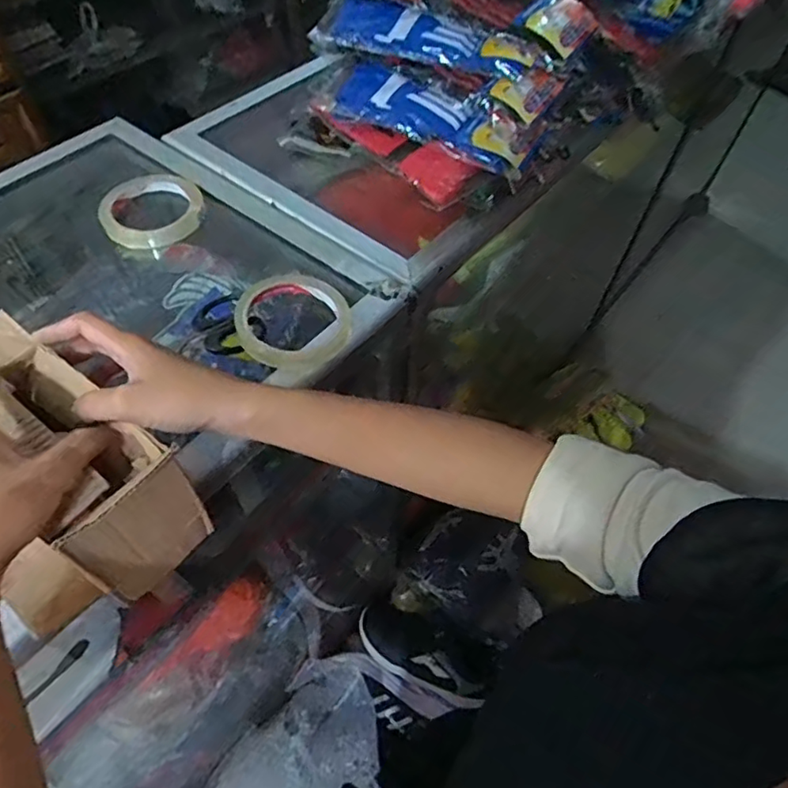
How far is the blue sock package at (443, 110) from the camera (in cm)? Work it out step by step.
Endpoints: (340, 83), (531, 152)
Physical span ≈ 21.4 cm
Span in pixels = sqrt((531 - 340)^2 + (152 - 83)^2) = 203 px
Focal length ≈ 590 px
Distance = focal length * physical span / span in pixels = 590 * 21.4 / 203 = 62.2 cm
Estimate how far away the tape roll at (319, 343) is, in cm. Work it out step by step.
Endpoints: (233, 320), (351, 320)
Physical span ≈ 9.9 cm
Span in pixels = 351 - 233 = 118 px
Distance = focal length * physical span / span in pixels = 590 * 9.9 / 118 = 49.5 cm
